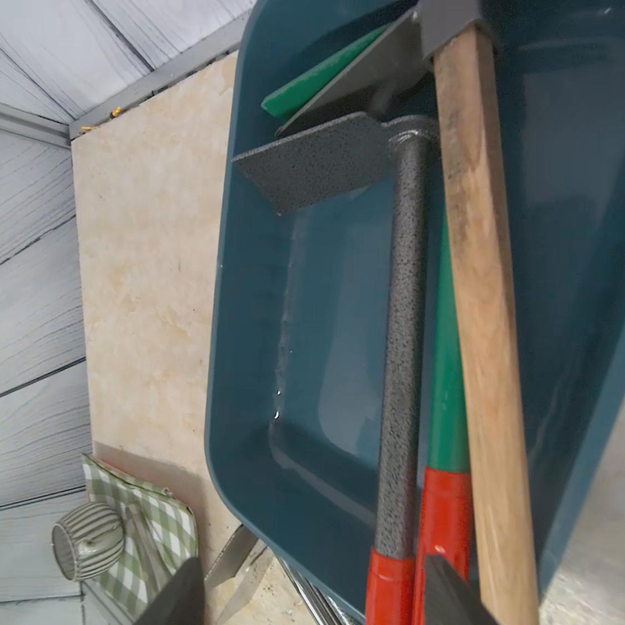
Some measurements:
Input: Suppose a leash fixed at the camera lets a toy go as far as the red grip at most. Could the toy get to the striped cup?
1) yes
2) no
Output: 2
Input: Would a robot be mistaken if it reported that the red grip appears left of the striped cup in the camera image?
1) no
2) yes
Output: 2
Input: Flicking between left and right images of a stereo camera here, which would appear to jump less: the striped cup or the red grip?
1) the striped cup
2) the red grip
Output: 1
Input: If this photo were rotated 180 degrees, would the red grip end up to the left or right of the striped cup?
1) left
2) right
Output: 1
